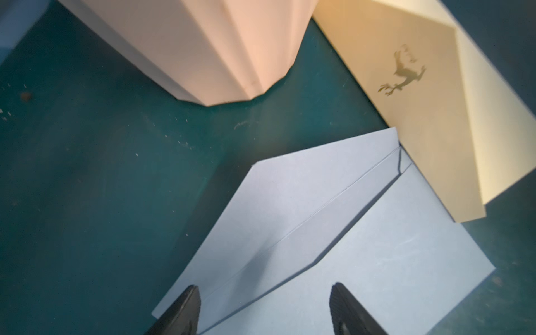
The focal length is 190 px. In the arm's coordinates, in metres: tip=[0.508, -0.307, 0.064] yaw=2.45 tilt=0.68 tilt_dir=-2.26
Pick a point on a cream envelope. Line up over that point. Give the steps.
Cream envelope: at (436, 90)
Spot straight below the gripper: (265, 266)
Gap right in the picture: about 0.117 m
Gap up in the picture: about 0.111 m
Picture right, in the arm's axes = (cos(yaw), sin(yaw)) = (cos(2.45), sin(2.45)) = (-0.770, 0.638)
Picture up, in the arm's axes = (-sin(yaw), cos(yaw)) = (-0.638, -0.770)
Move = gap right * picture right + gap up * picture up = 0.117 * (-0.770, 0.638) + 0.111 * (-0.638, -0.770) = (-0.161, -0.011) m
Target = tip + move = (0.508, -0.307) + (-0.161, -0.011) = (0.347, -0.318) m
Length of the move = sqrt((-0.161)^2 + (-0.011)^2) = 0.161 m
Already lined up (within 0.02 m)? 0.161 >= 0.02, so no
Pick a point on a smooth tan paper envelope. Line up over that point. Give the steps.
Smooth tan paper envelope: at (397, 50)
Spot straight below the gripper: (265, 266)
Gap right in the picture: about 0.097 m
Gap up in the picture: about 0.143 m
Picture right, in the arm's axes = (cos(yaw), sin(yaw)) = (cos(2.45), sin(2.45)) = (-0.770, 0.638)
Picture up, in the arm's axes = (-sin(yaw), cos(yaw)) = (-0.638, -0.770)
Move = gap right * picture right + gap up * picture up = 0.097 * (-0.770, 0.638) + 0.143 * (-0.638, -0.770) = (-0.166, -0.048) m
Target = tip + move = (0.508, -0.307) + (-0.166, -0.048) = (0.342, -0.355) m
Length of the move = sqrt((-0.166)^2 + (-0.048)^2) = 0.173 m
Already lined up (within 0.02 m)? 0.173 >= 0.02, so no
